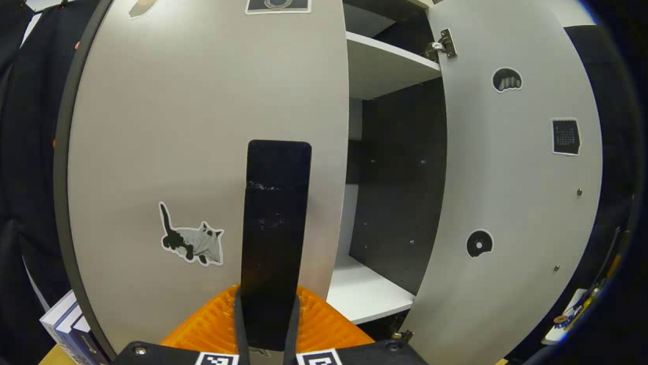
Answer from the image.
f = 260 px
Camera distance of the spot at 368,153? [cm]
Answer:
57.3 centimeters
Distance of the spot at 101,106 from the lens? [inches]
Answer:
5.8 inches
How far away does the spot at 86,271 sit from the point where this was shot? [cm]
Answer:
15.0 centimeters
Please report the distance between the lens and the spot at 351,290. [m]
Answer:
0.435 meters
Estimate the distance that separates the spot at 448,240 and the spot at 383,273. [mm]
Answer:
199 millimeters
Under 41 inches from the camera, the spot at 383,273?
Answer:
yes
